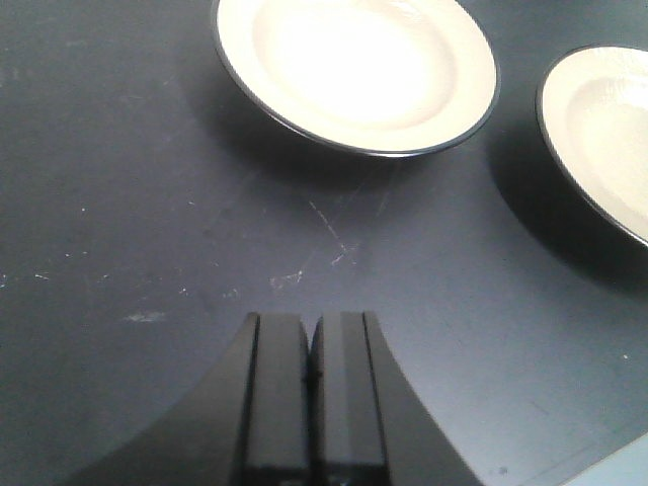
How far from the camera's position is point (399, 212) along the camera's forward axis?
373 millimetres

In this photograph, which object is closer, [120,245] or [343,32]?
[120,245]

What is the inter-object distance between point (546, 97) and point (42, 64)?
38.5 centimetres

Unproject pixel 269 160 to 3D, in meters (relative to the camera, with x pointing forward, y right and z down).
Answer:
(0.374, -0.031, -0.046)

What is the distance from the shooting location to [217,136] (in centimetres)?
37.7

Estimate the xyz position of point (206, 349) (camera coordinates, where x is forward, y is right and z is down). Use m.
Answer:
(0.292, -0.061, 0.074)

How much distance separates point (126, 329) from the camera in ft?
0.949

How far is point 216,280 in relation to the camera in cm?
31.5

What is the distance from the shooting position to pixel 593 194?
0.352m

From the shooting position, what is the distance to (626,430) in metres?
0.318

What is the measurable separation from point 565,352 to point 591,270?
0.076m

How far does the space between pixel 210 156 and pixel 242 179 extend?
0.099 feet

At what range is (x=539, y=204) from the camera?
403 mm

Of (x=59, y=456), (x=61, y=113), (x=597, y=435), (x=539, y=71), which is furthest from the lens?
(x=539, y=71)

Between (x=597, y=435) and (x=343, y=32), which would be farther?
(x=343, y=32)

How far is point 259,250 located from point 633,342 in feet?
0.879

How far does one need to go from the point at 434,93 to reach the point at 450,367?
205 millimetres

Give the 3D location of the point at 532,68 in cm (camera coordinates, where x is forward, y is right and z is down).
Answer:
(49.2, 21.5, -15.0)

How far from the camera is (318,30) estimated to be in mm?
404

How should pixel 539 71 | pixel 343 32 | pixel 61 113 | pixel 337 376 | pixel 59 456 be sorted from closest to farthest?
pixel 337 376, pixel 59 456, pixel 61 113, pixel 343 32, pixel 539 71

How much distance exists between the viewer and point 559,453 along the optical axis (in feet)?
0.994

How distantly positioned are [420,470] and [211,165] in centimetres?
31.4

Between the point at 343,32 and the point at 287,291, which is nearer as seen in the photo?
the point at 287,291
